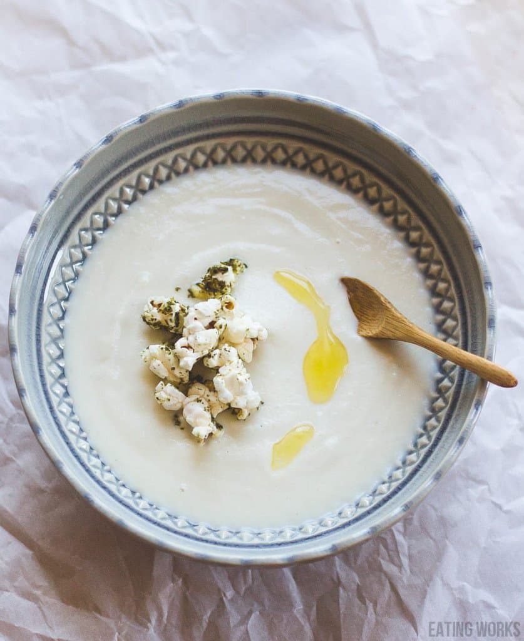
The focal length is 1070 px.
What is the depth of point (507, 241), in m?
0.47
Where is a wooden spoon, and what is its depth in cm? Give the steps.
Location: (409, 332)
Edges: (340, 280), (514, 386)
Size in pixels = √((514 - 340)² + (386 - 280)²) = 204 px
True size ≈ 8.0 cm
Depth = focal length × true size / size in pixels = 1070 × 8.0 / 204 = 42.0 cm
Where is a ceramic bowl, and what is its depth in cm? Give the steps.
Location: (259, 144)
Edges: (13, 287), (494, 313)
Size in pixels = √((494 - 13)² + (313 - 287)²) = 482 px
True size ≈ 19.2 cm
Depth = focal length × true size / size in pixels = 1070 × 19.2 / 482 = 42.6 cm
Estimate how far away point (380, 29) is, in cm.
48.9
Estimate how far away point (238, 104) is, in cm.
43.4
